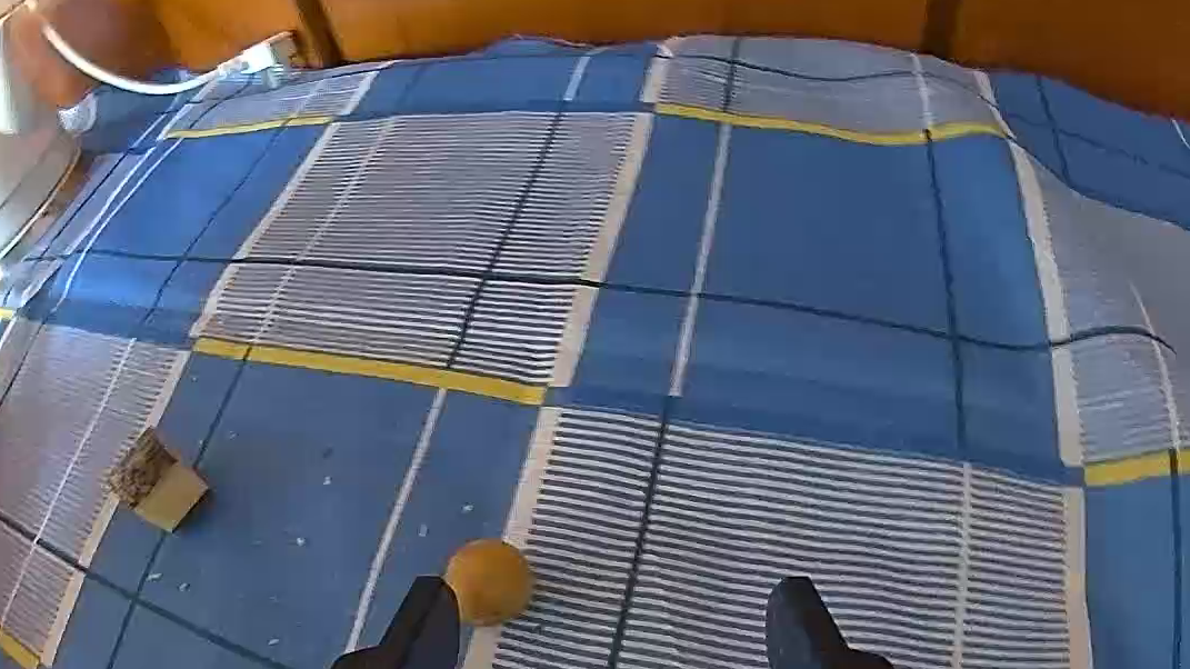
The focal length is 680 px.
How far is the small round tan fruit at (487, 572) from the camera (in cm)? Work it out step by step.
Physical span: about 2.3 cm
Edges: (474, 541), (507, 619)
Span in pixels = sqrt((507 - 474)^2 + (619 - 541)^2) = 85 px
Distance from the camera = focal length * physical span / span in pixels = 680 * 2.3 / 85 = 18.4 cm
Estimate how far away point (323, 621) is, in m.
0.188
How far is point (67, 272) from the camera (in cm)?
30.1
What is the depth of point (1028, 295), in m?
0.209
